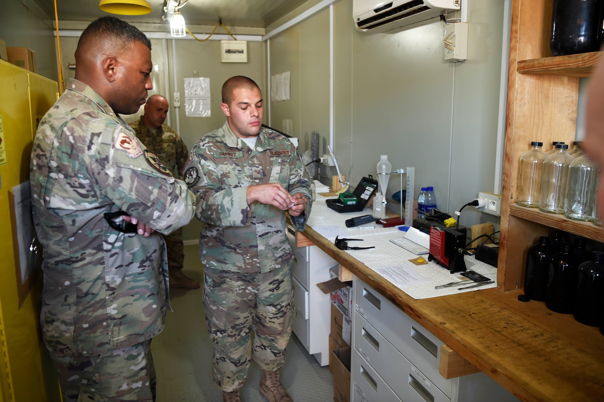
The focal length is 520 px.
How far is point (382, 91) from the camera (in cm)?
321.7
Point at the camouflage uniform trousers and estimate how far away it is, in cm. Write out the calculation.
Pixel: (243, 316)
Edge pixels: (235, 389), (255, 272)
Size in the image = √((255 − 235)² + (389 − 272)²) = 119 px
Actual size ≈ 57.5 cm
Distance = focal length × actual size / size in the image = 520 × 57.5 / 119 = 251.3 cm
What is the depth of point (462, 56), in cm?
248.7
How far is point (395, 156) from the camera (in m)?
3.127
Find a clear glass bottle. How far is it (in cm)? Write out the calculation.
Pixel: (555, 180)
Edge pixels: (549, 213), (561, 143)
Size in the image = √((561 − 549)² + (213 − 143)²) = 71 px
Actual size ≈ 24.8 cm
Distance = focal length × actual size / size in the image = 520 × 24.8 / 71 = 181.6 cm
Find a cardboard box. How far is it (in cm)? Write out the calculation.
Pixel: (338, 293)
Edge pixels: (329, 270), (351, 320)
Size in the image = √((351 − 329)² + (320 − 270)²) = 55 px
Actual size ≈ 28.7 cm
Distance = focal length × actual size / size in the image = 520 × 28.7 / 55 = 271.3 cm
